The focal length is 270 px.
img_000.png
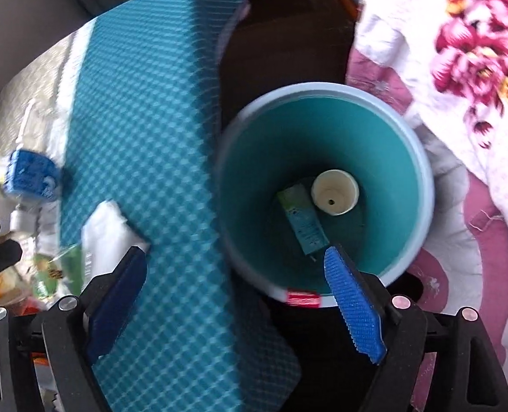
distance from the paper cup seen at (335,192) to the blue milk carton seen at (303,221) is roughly 80 millimetres
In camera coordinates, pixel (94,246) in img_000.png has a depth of 216 millimetres.
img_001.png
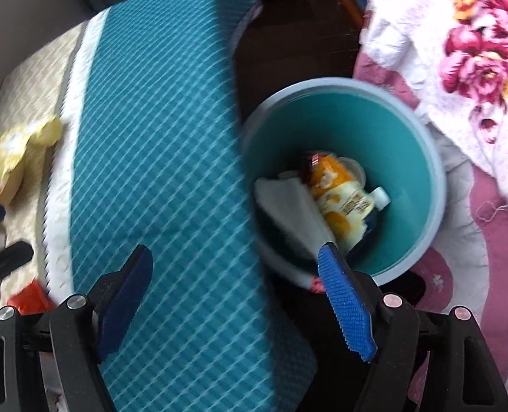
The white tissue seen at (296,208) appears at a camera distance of 314 millimetres.
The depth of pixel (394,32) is 326 millimetres.
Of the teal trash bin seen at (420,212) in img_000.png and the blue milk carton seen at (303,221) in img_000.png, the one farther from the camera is the blue milk carton.
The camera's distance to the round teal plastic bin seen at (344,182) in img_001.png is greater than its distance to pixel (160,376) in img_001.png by 140 millimetres.
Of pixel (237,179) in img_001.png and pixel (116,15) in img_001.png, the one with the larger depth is pixel (116,15) in img_001.png.
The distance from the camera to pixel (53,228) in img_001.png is 227 millimetres.
